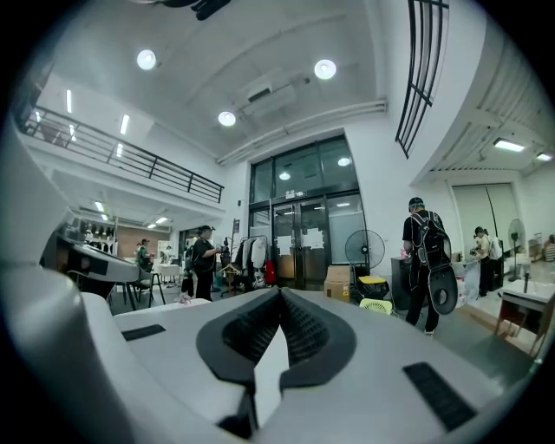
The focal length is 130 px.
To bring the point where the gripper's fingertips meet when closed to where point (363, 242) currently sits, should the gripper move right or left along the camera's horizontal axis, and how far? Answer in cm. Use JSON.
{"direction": "right", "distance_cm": 202.7}

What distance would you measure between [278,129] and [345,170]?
2.58m

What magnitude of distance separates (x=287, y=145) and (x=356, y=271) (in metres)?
4.54

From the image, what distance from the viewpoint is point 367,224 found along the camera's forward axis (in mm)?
2851

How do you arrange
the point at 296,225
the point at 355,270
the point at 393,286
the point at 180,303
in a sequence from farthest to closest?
the point at 296,225 > the point at 355,270 > the point at 393,286 > the point at 180,303

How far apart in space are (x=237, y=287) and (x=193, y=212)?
10.004 feet

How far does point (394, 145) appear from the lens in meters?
2.65

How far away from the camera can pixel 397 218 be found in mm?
2505

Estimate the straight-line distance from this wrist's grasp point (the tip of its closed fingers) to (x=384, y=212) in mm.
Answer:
3581

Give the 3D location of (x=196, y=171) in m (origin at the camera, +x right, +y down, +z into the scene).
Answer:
(-3.184, -2.008, 4.275)

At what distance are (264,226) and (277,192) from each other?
1.30 metres

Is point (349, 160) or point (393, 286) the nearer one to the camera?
point (393, 286)

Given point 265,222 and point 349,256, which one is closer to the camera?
point 349,256

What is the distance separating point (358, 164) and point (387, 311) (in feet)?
12.38

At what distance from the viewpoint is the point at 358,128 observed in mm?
3181

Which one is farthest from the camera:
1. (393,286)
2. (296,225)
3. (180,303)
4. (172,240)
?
(172,240)

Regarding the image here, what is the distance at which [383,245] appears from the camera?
241.4 centimetres

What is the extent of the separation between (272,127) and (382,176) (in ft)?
13.51

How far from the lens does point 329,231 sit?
3484 mm

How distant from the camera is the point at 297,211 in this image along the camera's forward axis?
4.02m

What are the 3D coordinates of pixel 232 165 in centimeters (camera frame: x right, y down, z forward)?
(-215.4, -265.8, 541.9)

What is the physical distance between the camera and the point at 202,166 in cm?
451.9

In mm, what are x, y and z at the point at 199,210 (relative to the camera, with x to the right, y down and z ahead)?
(-2829, -497, 4168)

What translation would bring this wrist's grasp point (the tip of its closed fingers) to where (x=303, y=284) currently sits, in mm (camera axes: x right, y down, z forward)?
(667, 1687, 3471)

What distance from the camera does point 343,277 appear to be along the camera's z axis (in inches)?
100.62

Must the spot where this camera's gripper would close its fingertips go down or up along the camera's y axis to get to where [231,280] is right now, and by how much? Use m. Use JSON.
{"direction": "down", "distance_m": 1.029}

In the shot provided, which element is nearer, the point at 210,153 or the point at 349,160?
the point at 349,160
